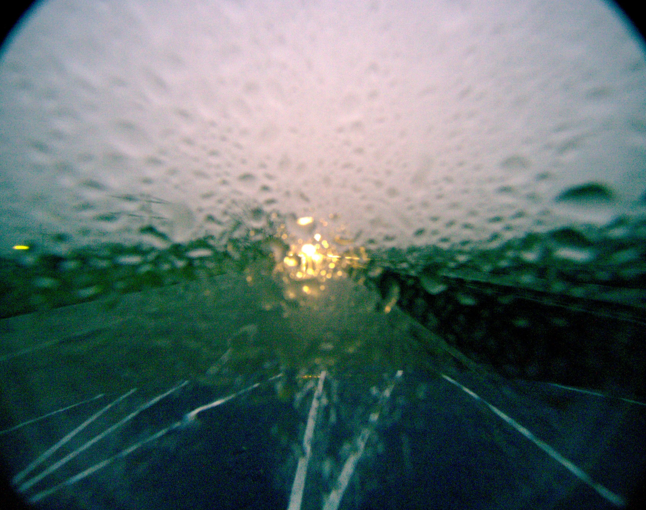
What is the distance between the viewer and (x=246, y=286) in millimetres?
13130

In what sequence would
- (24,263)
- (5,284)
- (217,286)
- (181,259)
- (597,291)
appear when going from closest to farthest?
(597,291)
(217,286)
(5,284)
(24,263)
(181,259)

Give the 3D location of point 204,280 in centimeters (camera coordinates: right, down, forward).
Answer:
(-933, 179, 1768)

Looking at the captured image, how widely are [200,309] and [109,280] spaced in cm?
2838

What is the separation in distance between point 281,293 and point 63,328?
6.46 meters

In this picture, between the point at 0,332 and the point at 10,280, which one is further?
the point at 10,280

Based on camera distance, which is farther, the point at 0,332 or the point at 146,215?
the point at 146,215

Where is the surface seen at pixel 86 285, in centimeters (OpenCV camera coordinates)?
(-2405, 279, 2295)

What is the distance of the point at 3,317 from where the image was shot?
7.57 m

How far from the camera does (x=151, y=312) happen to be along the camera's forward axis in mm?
7487

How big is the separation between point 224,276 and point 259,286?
10.0m

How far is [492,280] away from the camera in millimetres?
4485

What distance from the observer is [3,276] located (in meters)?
28.5

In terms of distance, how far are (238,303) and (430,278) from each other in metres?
7.21

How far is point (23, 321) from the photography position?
6987mm

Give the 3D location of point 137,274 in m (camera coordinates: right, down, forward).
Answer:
(-28.55, 2.57, 34.66)

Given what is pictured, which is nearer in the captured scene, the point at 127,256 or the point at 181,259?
the point at 127,256

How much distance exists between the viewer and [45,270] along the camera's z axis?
38620mm

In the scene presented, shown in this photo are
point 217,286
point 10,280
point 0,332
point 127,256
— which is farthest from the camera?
point 127,256

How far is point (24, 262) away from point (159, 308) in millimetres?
59531

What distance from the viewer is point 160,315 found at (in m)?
7.03

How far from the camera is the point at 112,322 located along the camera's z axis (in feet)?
21.2

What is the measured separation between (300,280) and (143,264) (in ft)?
179
